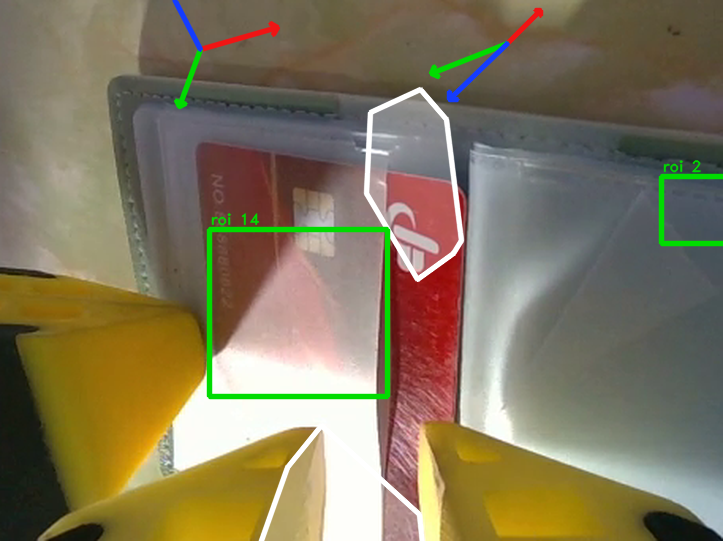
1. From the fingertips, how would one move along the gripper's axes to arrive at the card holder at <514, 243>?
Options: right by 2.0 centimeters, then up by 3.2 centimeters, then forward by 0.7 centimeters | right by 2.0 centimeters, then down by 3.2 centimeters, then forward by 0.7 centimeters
right by 2.0 centimeters, then up by 3.2 centimeters, then forward by 0.7 centimeters
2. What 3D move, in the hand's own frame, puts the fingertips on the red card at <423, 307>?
right by 0.8 centimeters, then up by 1.8 centimeters, then forward by 1.3 centimeters
